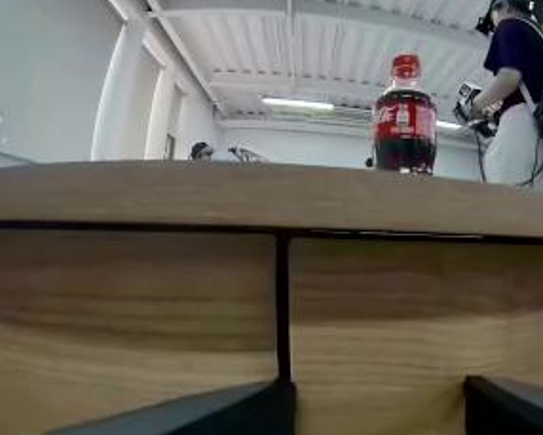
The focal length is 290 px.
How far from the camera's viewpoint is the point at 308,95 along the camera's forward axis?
4908mm

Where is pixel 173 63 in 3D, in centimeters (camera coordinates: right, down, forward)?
(-145.3, -208.7, 399.1)

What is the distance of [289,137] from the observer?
5851mm

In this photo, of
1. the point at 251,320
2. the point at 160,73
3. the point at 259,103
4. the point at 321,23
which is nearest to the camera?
the point at 251,320

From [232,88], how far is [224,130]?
3.579ft

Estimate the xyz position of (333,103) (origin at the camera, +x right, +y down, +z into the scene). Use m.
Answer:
(1.014, -2.092, 5.053)

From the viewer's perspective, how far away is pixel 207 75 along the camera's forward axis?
4.698 meters

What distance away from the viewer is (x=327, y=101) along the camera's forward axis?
5008 millimetres

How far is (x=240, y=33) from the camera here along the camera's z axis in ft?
12.005

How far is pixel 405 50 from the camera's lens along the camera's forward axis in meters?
3.314

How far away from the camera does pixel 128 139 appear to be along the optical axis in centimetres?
350.9

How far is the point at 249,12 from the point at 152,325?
11.754 feet

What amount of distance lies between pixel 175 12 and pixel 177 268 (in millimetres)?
3840

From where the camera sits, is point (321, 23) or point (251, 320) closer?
point (251, 320)

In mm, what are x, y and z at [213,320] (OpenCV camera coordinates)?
(-21, 35, 102)

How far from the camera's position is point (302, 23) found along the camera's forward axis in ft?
10.790

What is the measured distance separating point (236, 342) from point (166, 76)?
460.6 centimetres

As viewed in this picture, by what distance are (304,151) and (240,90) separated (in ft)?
5.448

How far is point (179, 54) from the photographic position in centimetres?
410.1

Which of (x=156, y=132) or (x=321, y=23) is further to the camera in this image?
(x=156, y=132)

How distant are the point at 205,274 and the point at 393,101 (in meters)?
0.214

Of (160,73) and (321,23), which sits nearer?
(321,23)

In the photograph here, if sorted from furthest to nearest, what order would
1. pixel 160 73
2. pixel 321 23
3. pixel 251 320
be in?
1. pixel 160 73
2. pixel 321 23
3. pixel 251 320
